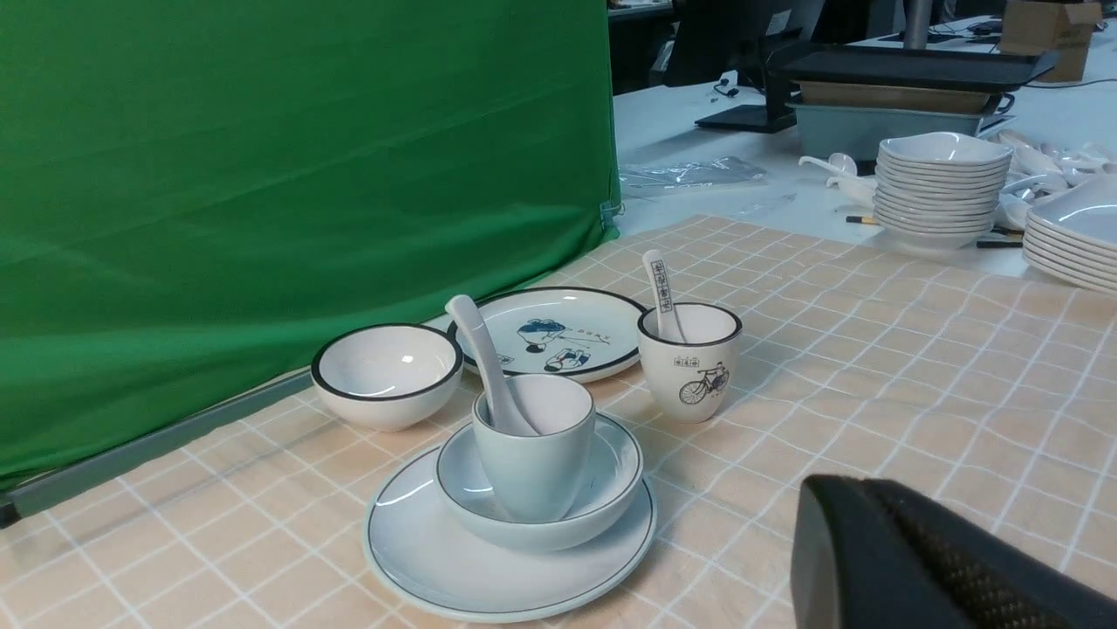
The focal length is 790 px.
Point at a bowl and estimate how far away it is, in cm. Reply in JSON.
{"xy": [386, 369], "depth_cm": 63.3}
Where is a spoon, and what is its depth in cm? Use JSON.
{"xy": [510, 422], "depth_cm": 48.0}
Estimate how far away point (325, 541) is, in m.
0.49
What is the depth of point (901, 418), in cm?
59.9
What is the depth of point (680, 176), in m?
1.26
